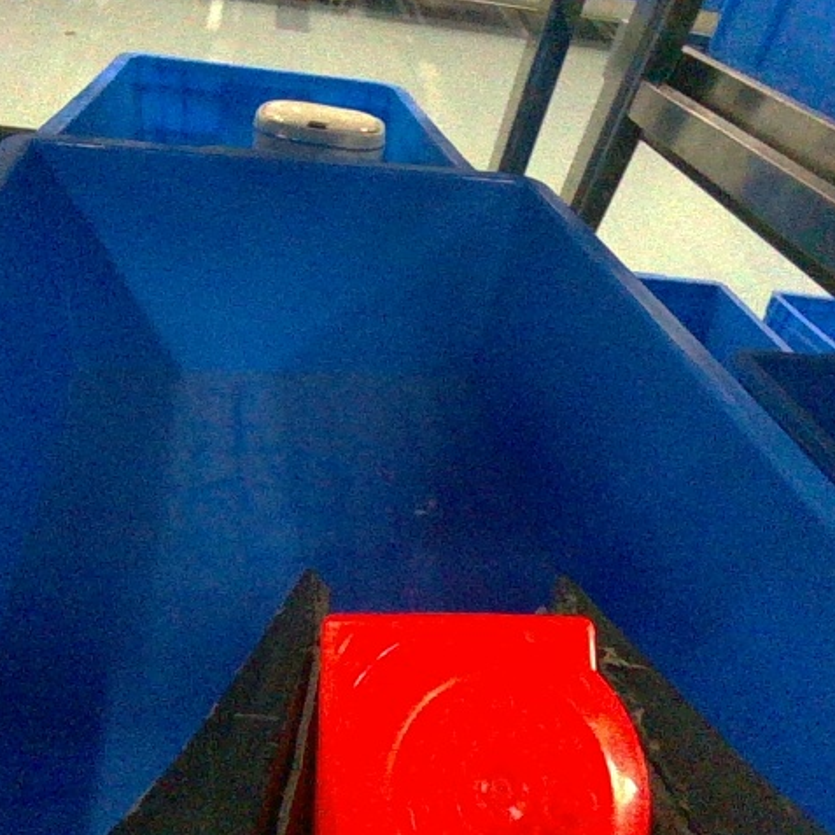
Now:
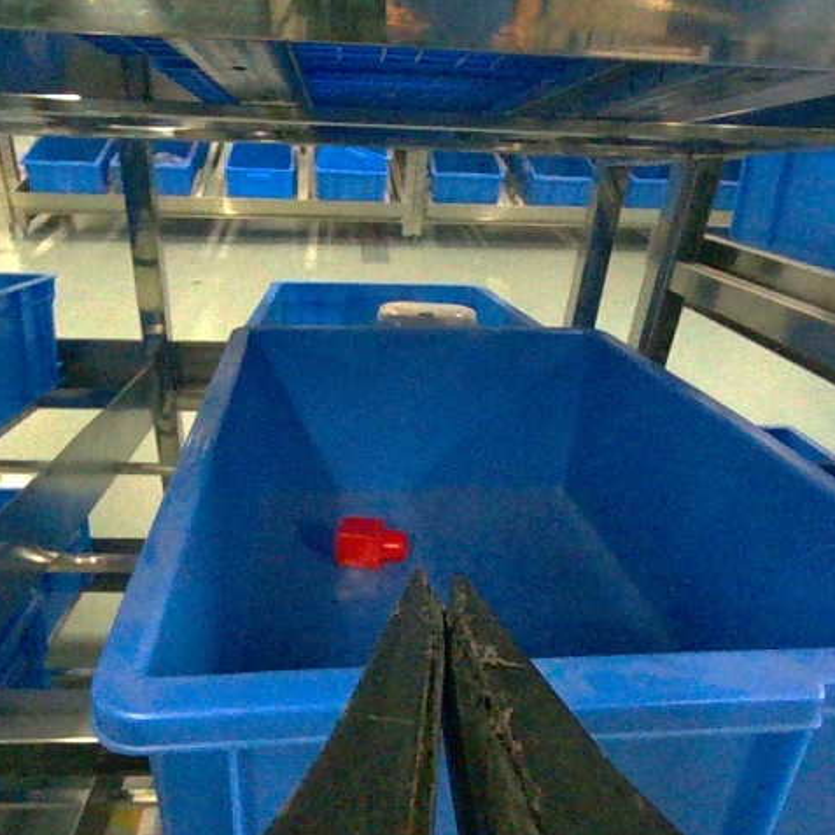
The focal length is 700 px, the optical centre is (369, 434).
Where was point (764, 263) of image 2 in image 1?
[744, 93]
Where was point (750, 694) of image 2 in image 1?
out of view
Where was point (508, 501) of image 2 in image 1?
[396, 394]
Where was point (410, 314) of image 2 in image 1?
[298, 122]
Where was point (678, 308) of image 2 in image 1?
[633, 142]
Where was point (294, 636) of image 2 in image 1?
[77, 607]
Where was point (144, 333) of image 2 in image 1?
out of view
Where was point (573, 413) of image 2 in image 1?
[489, 288]
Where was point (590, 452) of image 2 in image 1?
[504, 344]
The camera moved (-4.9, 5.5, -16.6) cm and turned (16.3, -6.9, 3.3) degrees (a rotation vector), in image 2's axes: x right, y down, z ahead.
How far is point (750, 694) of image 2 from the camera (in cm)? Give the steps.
Match in image 1: out of view, so can't triangulate
Depth ≈ 22.3 cm
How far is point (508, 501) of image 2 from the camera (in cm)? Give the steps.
Match in image 1: (396, 394)
Lens distortion: small
Corrected for the turn = (396, 394) rotated by (-16.3, 6.9, -3.3) degrees = (487, 593)
Shift in y = 593 − 501 = 92 px
Pixels from centre = 593 − 434 = 159 px
Depth = (focal length × move down − pixels from centre × move ahead) ÷ shift = (700 × 5.5 − 159 × (-16.6)) ÷ 92 = (3850 − (-2639.4)) ÷ 92 = 6489.4 ÷ 92 = 70.5 cm
